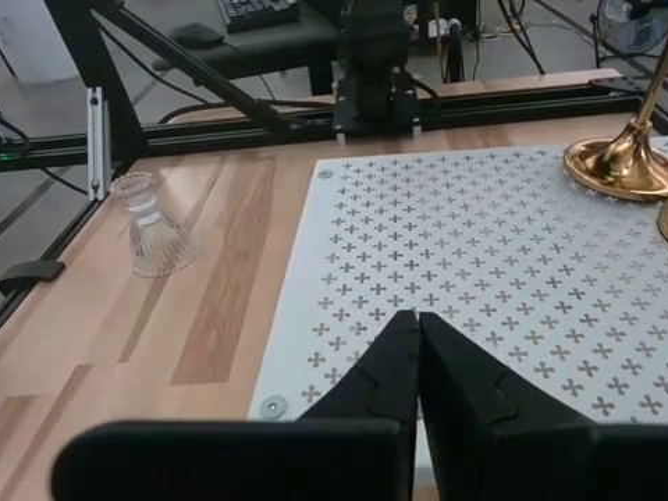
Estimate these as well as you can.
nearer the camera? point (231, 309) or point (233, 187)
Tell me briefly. Going with point (231, 309).
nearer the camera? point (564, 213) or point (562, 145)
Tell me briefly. Going with point (564, 213).
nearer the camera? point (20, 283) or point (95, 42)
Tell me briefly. Going with point (20, 283).
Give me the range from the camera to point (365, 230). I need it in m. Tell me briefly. The depth is 0.248 m.
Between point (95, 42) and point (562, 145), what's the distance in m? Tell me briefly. Best guess: 0.576 m.
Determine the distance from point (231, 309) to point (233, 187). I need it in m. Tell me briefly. I'd say 0.218 m.
